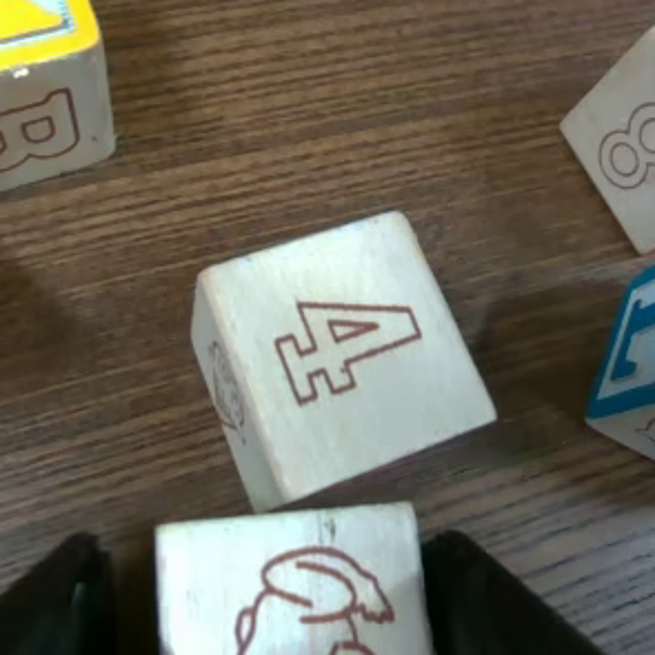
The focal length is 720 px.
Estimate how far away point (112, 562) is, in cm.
10.5
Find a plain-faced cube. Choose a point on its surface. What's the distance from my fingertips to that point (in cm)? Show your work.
Where the fingertips would meet: pixel (266, 570), depth ≈ 9.5 cm
Plain-faced cube: pixel (329, 347), depth ≈ 8.8 cm
Ahead = object depth - fingertip depth = 8.8 - 9.5 = -0.7 cm
Right of the fingertips ≈ 0.8 cm
Down from the fingertips ≈ -3.0 cm
Distance = sqrt(ahead^2 + right^2 + down^2) = sqrt((-0.7)^2 + 0.8^2 + (-3.0)^2) = 3.2 cm
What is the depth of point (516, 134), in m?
0.140
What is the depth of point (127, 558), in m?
0.106
